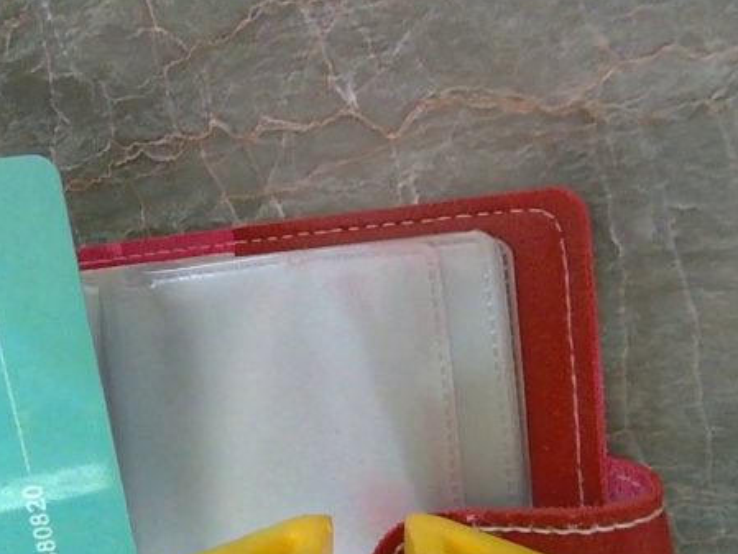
Question: How far is the point at (99, 0) from me, looking through this camera?
Answer: 12.0 centimeters

Question: In this picture, how far from the camera is the point at (143, 406)?
Answer: 10.6 centimeters

Question: From the point at (107, 33), how far is the point at (99, 0)?
Answer: 0.6 centimeters

Question: I'd like the distance from the camera to the point at (543, 107).
Answer: 9.6 centimeters

Question: the point at (107, 33) further than 9 centimeters from cam
Answer yes or no.
Answer: yes

Question: How much distance lies between the point at (571, 456) and the point at (143, 406), point to point?
Answer: 6.9 centimeters

